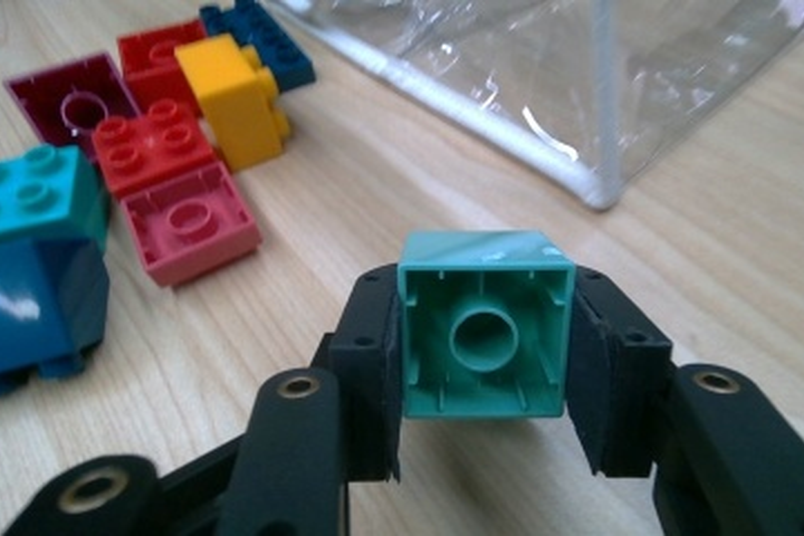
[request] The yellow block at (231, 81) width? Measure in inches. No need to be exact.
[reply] 1 in, roughly.
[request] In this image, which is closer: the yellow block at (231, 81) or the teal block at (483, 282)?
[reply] The closer one is the teal block.
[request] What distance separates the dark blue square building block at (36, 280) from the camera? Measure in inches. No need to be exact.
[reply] Depth: 5 in.
